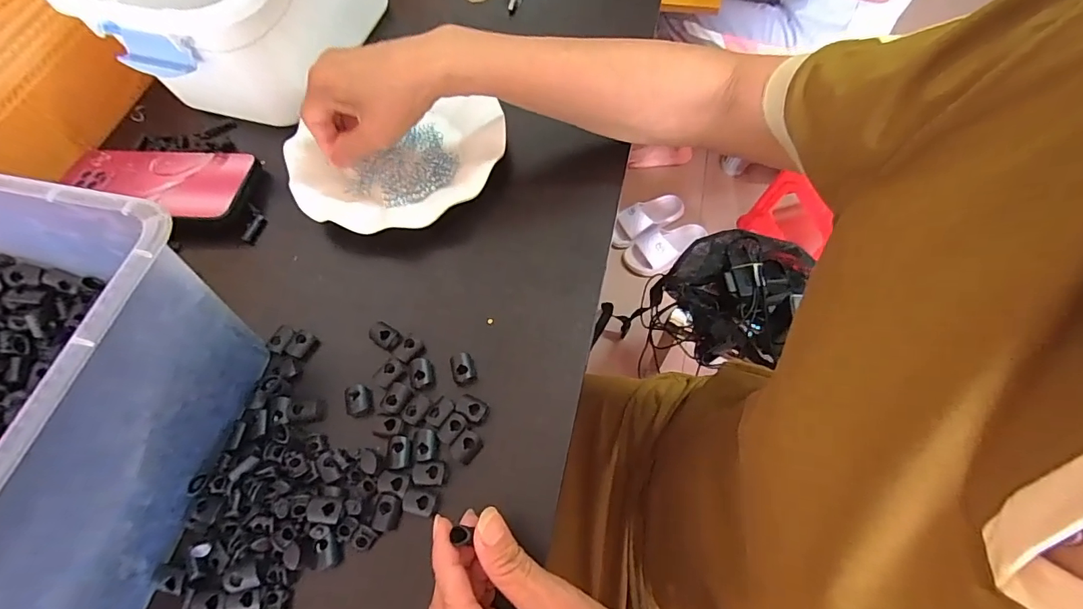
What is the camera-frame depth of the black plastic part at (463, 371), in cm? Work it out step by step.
Edges: (458, 353), (468, 385)
Actual span across the view: about 2.3 cm
Span in pixels = sqrt((468 - 458)^2 + (385 - 353)^2) = 34 px
Focal length: about 470 px
Distance = focal length * actual span / span in pixels = 470 * 2.3 / 34 = 31.8 cm
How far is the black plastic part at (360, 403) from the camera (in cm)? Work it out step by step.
Edges: (359, 384), (359, 417)
Actual span across the view: about 2.3 cm
Span in pixels = 417 - 384 = 33 px
Distance = focal length * actual span / span in pixels = 470 * 2.3 / 33 = 32.8 cm
